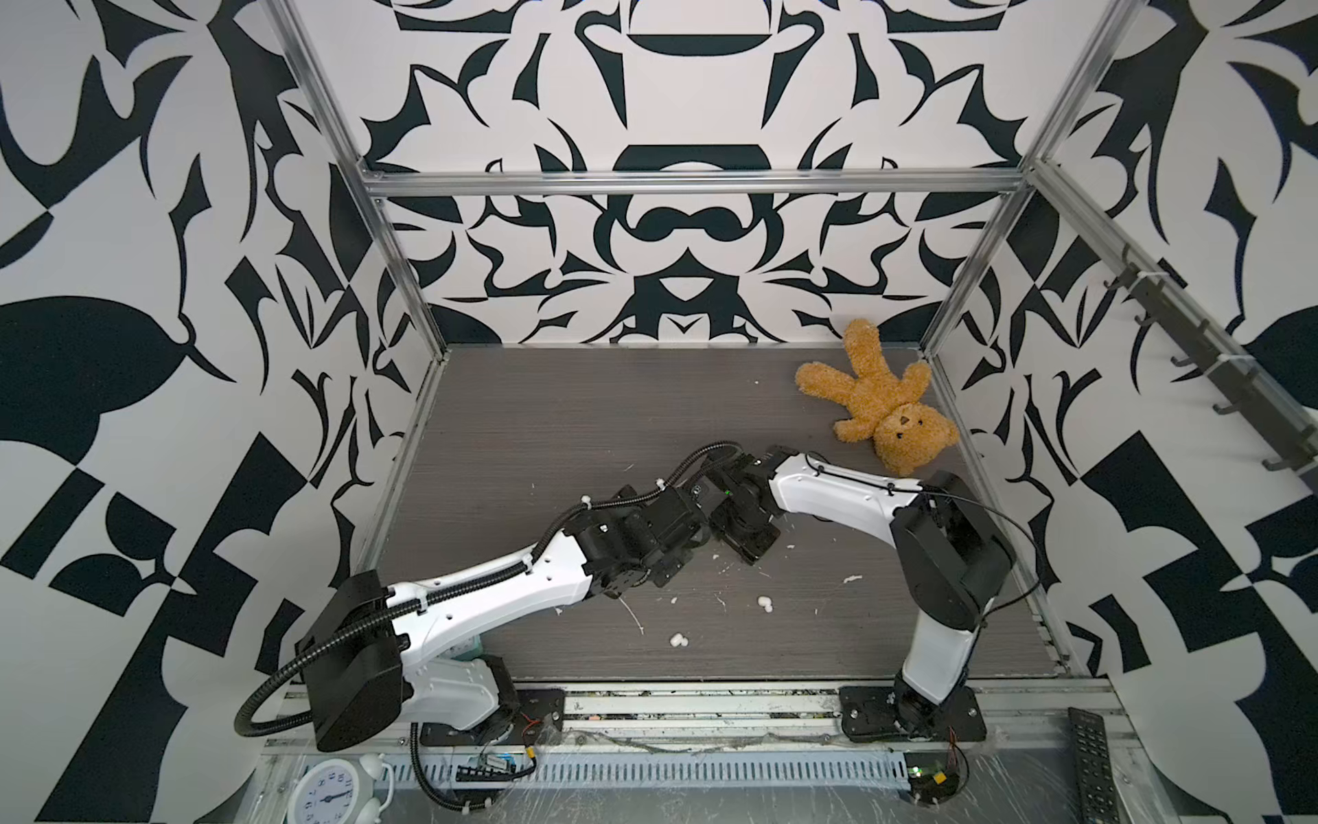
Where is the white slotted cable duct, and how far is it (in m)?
(819, 768), 0.723 m
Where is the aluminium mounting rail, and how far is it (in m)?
(641, 713), 0.772 m
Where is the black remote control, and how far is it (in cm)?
(1097, 803), 68.6 cm
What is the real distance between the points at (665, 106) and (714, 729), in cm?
97.9
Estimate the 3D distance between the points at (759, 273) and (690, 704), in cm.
83.5
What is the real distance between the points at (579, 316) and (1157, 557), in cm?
107.9
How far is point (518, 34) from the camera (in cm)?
78.4
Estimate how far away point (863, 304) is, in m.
1.20
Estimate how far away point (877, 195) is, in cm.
99.9
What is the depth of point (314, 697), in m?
0.43
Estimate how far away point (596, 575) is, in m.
0.53
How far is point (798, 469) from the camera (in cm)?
64.4
